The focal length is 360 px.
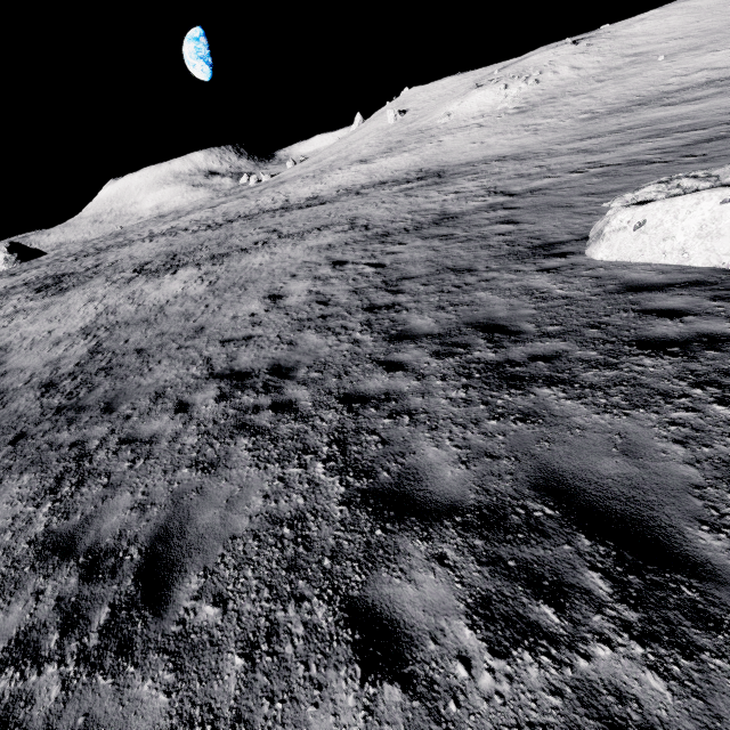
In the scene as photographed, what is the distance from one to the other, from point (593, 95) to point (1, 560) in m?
50.1

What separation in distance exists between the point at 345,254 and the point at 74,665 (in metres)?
14.0

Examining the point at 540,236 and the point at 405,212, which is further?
the point at 405,212

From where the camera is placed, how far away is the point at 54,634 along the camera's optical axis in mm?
3271

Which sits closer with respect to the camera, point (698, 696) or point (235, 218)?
point (698, 696)

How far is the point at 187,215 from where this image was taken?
6981 cm

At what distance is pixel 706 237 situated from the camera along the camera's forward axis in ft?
21.0

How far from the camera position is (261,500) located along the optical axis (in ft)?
13.4

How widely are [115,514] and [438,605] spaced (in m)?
4.15

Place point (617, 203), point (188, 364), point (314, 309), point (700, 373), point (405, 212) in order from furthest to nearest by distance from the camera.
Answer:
point (405, 212)
point (617, 203)
point (314, 309)
point (188, 364)
point (700, 373)

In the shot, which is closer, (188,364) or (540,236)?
(188,364)

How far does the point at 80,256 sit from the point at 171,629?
232 feet

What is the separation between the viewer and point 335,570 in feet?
10.1

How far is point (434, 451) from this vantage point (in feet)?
13.3

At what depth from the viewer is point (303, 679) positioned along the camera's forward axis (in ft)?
7.98

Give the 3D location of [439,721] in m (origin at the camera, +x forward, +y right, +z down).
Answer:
(2.07, 0.42, 2.02)

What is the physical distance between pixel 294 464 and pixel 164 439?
288 cm

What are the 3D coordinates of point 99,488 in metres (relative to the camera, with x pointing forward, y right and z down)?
(5.22, -3.79, 1.77)

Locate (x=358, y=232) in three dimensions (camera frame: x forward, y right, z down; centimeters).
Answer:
(1814, -31, -660)

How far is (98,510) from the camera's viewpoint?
188 inches

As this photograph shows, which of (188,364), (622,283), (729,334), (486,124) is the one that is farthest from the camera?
(486,124)

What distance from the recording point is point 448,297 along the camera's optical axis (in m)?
8.45

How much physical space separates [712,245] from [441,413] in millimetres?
5954
